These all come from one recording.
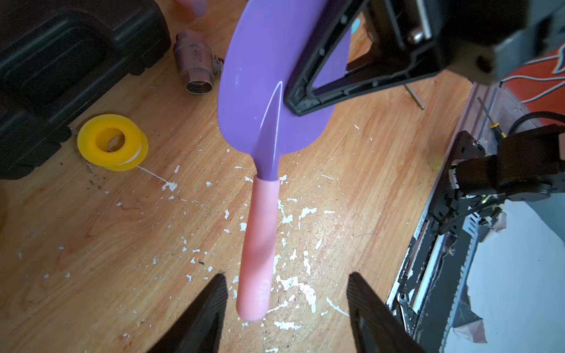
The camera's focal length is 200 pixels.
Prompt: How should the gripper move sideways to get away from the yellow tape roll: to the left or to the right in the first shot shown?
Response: right

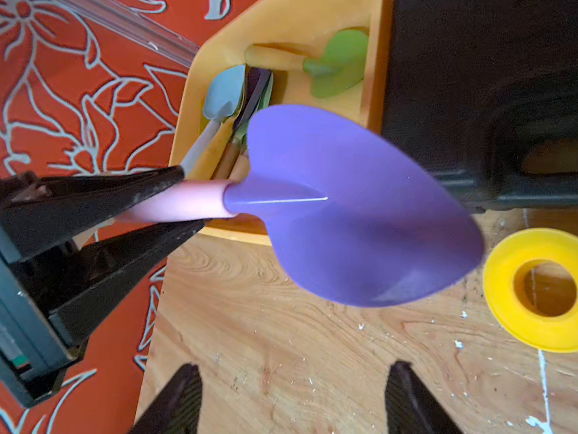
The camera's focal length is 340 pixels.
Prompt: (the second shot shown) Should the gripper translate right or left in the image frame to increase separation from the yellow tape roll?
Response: left

